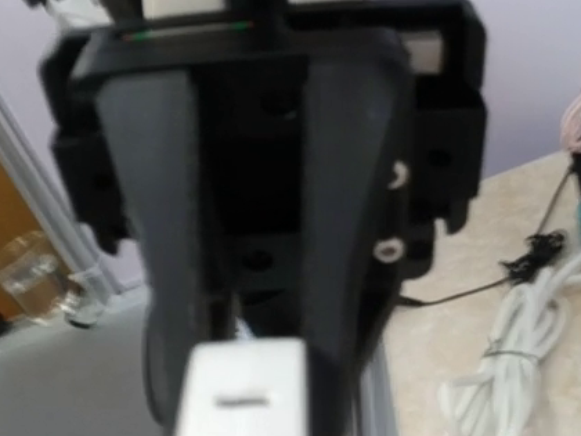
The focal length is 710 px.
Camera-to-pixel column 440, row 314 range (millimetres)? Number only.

542

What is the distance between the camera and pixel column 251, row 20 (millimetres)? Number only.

153

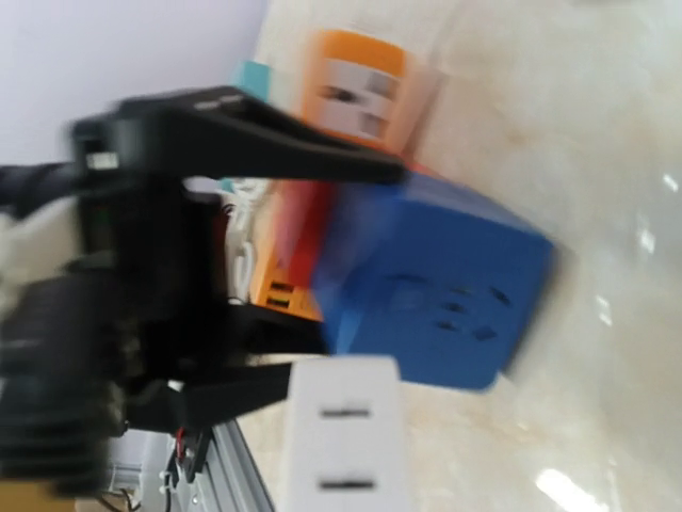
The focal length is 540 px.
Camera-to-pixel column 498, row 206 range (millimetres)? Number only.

203

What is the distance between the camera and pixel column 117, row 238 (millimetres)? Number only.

159

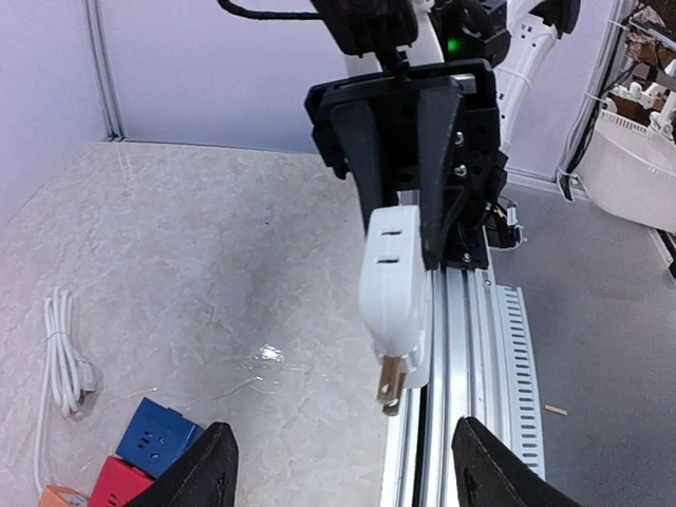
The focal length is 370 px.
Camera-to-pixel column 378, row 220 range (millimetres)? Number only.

133

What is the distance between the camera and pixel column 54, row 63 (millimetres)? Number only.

523

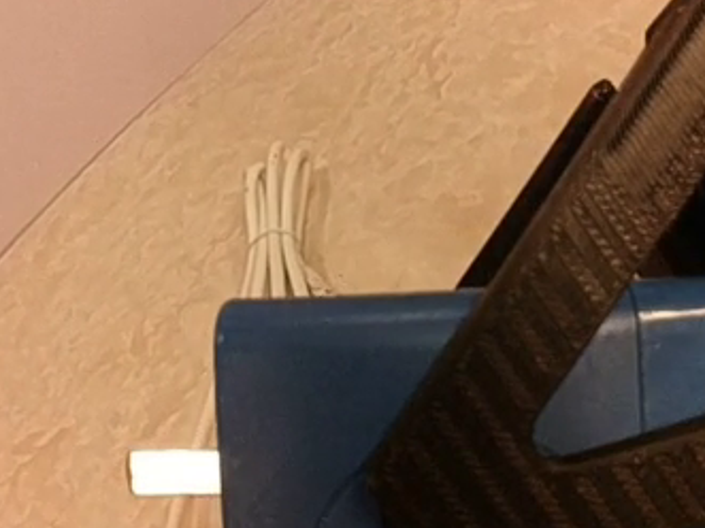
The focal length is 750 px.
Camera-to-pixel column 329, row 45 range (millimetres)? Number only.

571

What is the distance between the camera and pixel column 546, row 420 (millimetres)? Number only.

71

